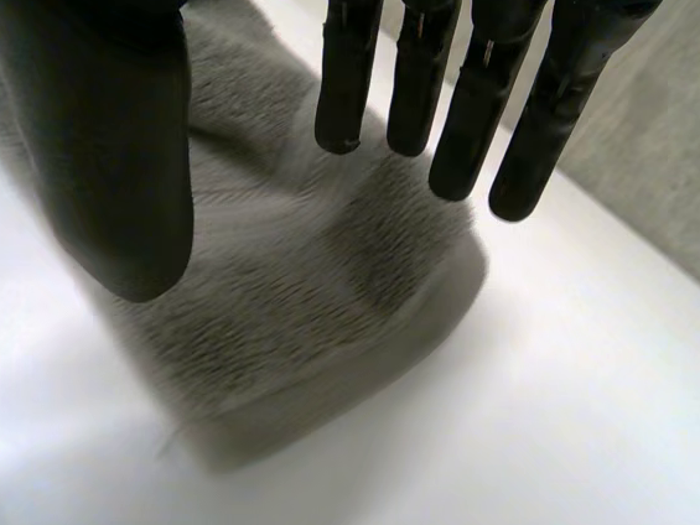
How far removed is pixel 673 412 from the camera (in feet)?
0.834

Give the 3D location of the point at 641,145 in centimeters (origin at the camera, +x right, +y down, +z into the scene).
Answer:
(29.2, -11.8, 48.6)

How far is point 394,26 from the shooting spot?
2.186 ft

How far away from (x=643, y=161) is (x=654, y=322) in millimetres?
226

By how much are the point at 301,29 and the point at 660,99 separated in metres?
0.361

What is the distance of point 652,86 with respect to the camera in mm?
471

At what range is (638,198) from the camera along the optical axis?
0.494 meters

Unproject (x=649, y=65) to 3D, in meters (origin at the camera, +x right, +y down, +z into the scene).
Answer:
(0.293, -0.193, 0.470)

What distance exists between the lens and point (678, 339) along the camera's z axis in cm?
33.1

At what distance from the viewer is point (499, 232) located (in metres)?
0.330

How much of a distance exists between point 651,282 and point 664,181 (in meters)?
0.142

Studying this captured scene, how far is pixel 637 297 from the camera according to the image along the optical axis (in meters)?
0.356

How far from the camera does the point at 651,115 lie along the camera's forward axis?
0.476 metres

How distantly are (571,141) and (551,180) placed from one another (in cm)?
7.6

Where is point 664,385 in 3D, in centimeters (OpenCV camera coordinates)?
(17.5, 6.9, 27.2)

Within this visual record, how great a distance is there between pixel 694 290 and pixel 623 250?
0.255ft

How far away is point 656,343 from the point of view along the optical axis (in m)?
0.309

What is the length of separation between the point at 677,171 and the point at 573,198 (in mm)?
101
